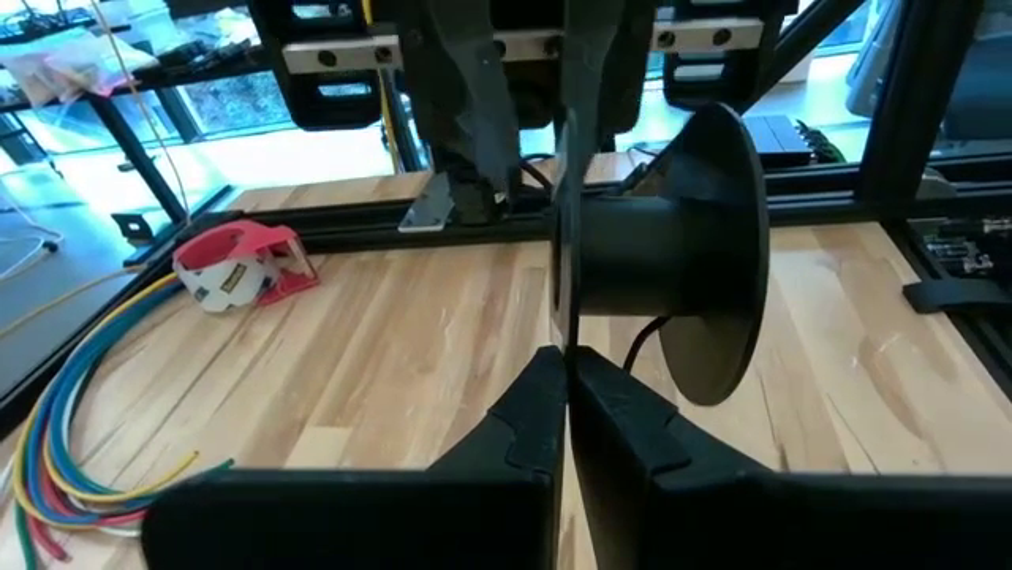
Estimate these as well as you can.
**Estimate the red tape dispenser's real width, not how big it looks in the image. Answer in centimeters. Round it. Leave out the unit.**
12

**the depth at the spool at pixel (x=661, y=254), in centimeters? Round it. Leave out the unit.**
12

